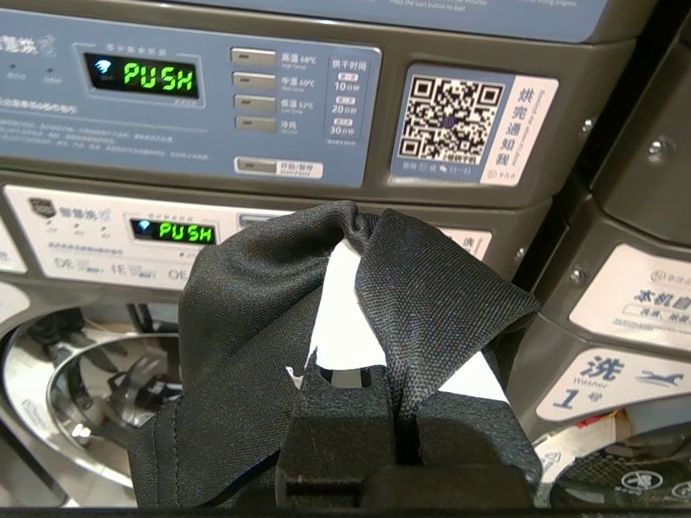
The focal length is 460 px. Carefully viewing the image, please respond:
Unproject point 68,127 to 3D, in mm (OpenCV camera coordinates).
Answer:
(-191, -90, 320)

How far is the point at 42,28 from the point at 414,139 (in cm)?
23.9

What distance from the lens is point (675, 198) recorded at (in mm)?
346

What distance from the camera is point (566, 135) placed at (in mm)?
338

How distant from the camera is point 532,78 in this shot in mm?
301

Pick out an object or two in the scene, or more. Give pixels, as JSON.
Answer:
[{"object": "black woven garment", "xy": [253, 303]}]

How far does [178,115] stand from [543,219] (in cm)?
30.8

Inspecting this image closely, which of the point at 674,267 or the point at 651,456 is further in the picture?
the point at 651,456

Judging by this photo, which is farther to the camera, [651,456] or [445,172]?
[651,456]

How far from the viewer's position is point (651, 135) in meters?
0.336

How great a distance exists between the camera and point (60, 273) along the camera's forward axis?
1.401ft

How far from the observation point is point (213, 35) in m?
0.275

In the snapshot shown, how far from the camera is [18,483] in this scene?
906 mm

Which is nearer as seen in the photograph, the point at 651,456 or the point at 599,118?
the point at 599,118

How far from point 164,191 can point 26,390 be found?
42.8 centimetres

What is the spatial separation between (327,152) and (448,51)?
0.335 ft

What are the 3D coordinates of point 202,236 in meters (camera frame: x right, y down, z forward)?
(-0.119, -0.019, 0.390)

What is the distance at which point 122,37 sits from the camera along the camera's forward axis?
276 millimetres
